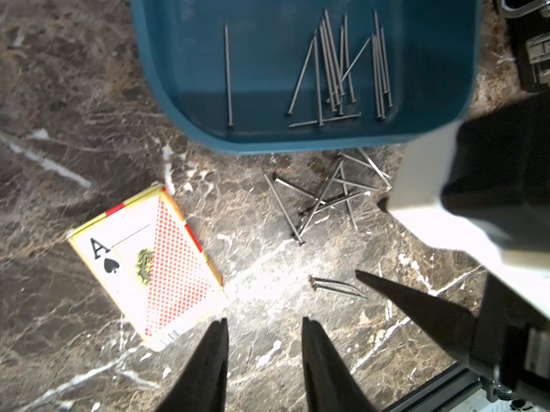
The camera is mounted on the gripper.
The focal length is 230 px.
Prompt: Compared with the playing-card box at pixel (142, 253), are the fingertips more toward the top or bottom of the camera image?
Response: Bottom

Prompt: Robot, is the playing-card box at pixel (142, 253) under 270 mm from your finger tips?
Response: Yep

